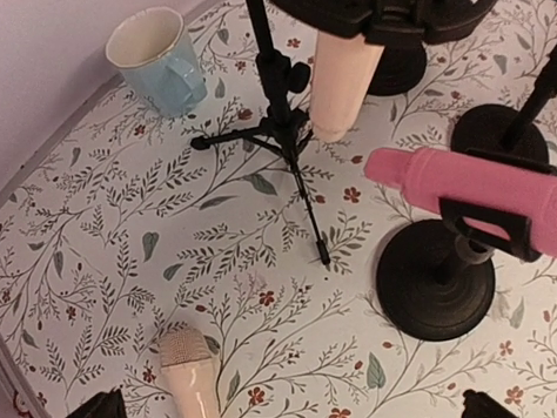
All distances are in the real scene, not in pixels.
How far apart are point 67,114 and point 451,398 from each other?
568 mm

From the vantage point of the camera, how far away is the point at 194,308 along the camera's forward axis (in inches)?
14.49

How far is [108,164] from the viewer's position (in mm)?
440

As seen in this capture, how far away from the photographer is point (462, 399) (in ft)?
0.994

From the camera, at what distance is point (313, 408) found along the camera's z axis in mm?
321

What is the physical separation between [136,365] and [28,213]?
242mm

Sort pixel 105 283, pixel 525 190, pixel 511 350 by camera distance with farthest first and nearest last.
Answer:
pixel 105 283 → pixel 511 350 → pixel 525 190

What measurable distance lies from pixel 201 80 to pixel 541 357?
41.4 centimetres

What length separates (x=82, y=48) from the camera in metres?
0.447

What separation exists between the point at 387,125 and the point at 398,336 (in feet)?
0.709

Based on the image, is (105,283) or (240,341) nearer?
(240,341)

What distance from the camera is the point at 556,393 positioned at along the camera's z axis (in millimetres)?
287

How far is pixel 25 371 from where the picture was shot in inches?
14.35

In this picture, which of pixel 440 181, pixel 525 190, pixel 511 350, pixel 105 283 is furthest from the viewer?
pixel 105 283

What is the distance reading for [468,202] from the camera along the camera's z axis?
16.2cm

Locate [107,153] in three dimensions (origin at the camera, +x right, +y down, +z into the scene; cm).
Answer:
(-20.4, -6.7, 44.7)

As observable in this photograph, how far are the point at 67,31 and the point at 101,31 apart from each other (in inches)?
1.96

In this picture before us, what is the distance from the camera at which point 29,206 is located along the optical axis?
1.442 ft

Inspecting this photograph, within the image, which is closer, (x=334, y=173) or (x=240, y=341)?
(x=240, y=341)

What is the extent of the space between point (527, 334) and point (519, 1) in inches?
18.00

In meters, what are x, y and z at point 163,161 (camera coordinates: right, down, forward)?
(-0.127, -0.053, 0.430)

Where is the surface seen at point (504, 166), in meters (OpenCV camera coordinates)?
(0.099, -0.019, 0.156)
